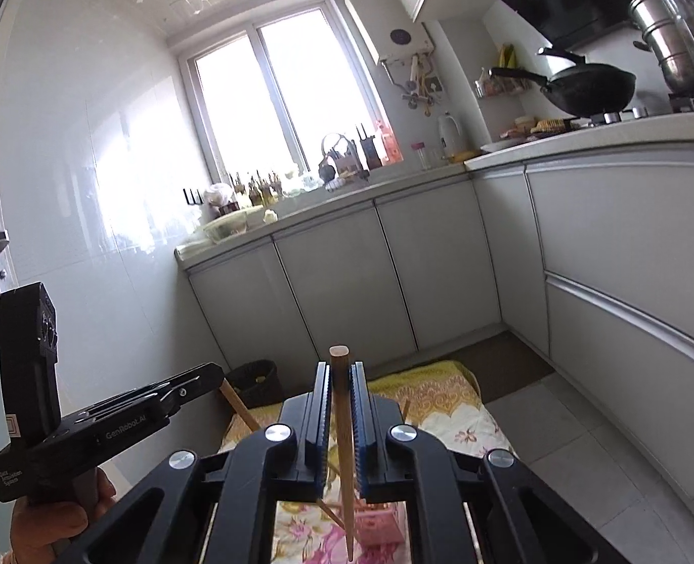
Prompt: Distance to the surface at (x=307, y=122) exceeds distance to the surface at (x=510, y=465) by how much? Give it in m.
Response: 1.602 m.

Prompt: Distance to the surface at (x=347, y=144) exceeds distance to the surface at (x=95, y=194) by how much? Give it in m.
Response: 0.895 m.

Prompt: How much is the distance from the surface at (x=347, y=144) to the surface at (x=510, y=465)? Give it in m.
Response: 1.733 m.

